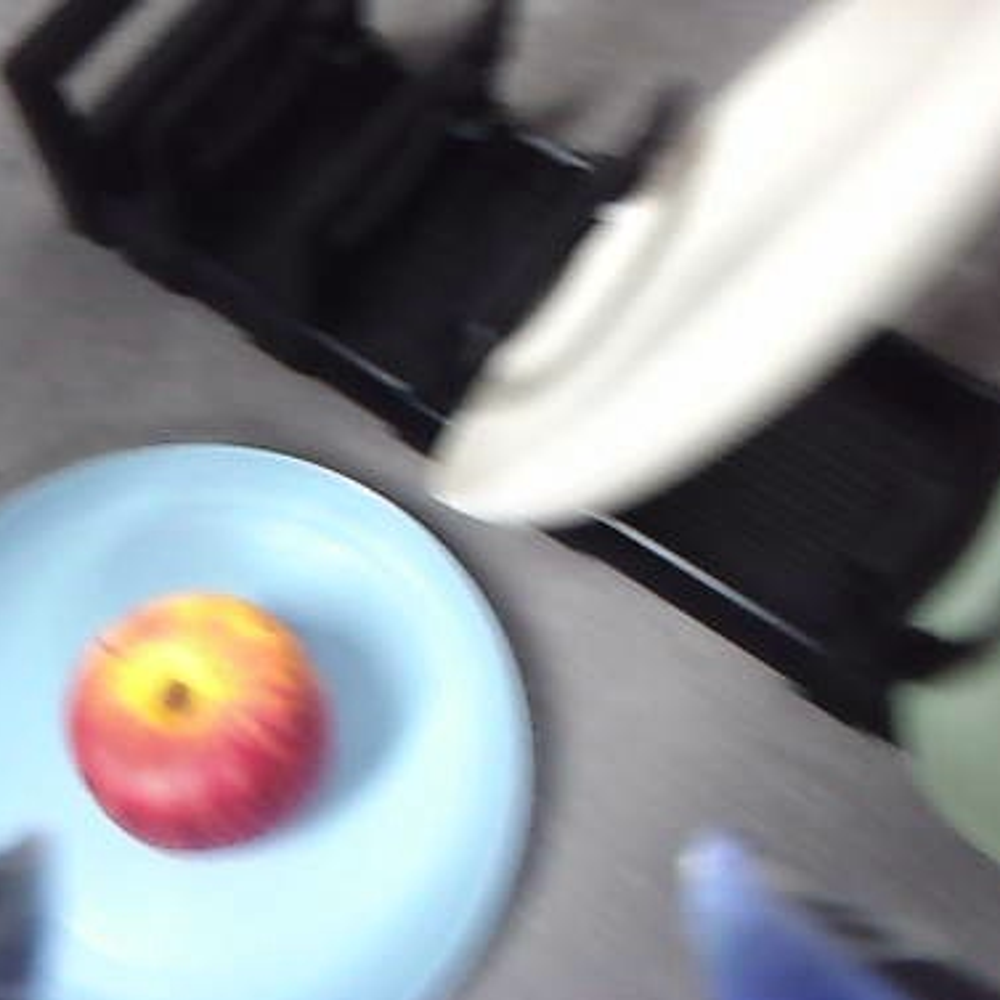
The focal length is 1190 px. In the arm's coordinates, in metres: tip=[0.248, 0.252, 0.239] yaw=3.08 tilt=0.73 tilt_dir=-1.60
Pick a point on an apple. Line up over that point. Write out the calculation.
Apple: pixel (197, 701)
Where the gripper would land: (393, 994)
Gap right in the picture ≈ -0.050 m
Gap up in the picture ≈ 0.068 m
Picture right, in the arm's axes = (cos(yaw), sin(yaw)) = (cos(3.08), sin(3.08)) = (-0.998, 0.062)
Picture up, in the arm's axes = (-sin(yaw), cos(yaw)) = (-0.062, -0.998)
Move = gap right × picture right + gap up × picture up = -0.050 × (-0.998, 0.062) + 0.068 × (-0.062, -0.998) = (0.046, -0.071) m
Goal = tip + move = (0.248, 0.252) + (0.046, -0.071) = (0.294, 0.181) m
Distance to move = √(0.046² + (-0.071)²) = 0.085 m
Already lined up (within 0.02 m)? 0.085 ≥ 0.02, so no
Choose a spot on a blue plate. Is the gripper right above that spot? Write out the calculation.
Blue plate: pixel (216, 988)
Where the gripper would land: (393, 994)
Gap right in the picture ≈ -0.051 m
Gap up in the picture ≈ 0.003 m
Picture right, in the arm's axes = (cos(yaw), sin(yaw)) = (cos(3.08), sin(3.08)) = (-0.998, 0.062)
Picture up, in the arm's axes = (-sin(yaw), cos(yaw)) = (-0.062, -0.998)
Move = gap right × picture right + gap up × picture up = -0.051 × (-0.998, 0.062) + 0.003 × (-0.062, -0.998) = (0.051, -0.006) m
Goal = tip + move = (0.248, 0.252) + (0.051, -0.006) = (0.299, 0.246) m
Distance to move = √(0.051² + (-0.006)²) = 0.051 m
Lined up (within 0.02 m)? 0.051 ≥ 0.02, so no
